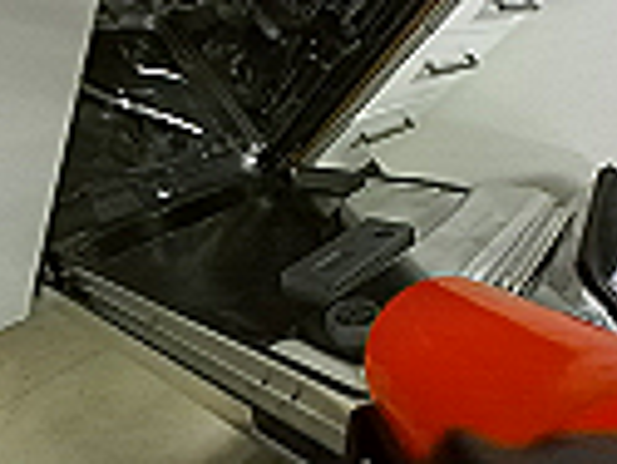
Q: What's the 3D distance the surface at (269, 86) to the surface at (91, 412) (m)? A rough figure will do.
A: 0.77m
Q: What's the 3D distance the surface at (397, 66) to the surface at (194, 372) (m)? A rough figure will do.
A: 0.69m
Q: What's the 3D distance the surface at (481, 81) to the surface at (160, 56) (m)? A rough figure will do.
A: 0.86m
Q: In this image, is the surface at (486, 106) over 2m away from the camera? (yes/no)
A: no
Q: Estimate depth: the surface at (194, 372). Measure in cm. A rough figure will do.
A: 46cm
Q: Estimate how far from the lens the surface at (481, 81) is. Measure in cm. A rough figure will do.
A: 123cm
